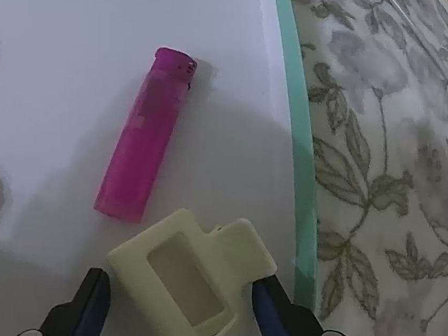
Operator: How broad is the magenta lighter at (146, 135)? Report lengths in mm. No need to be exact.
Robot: 20 mm
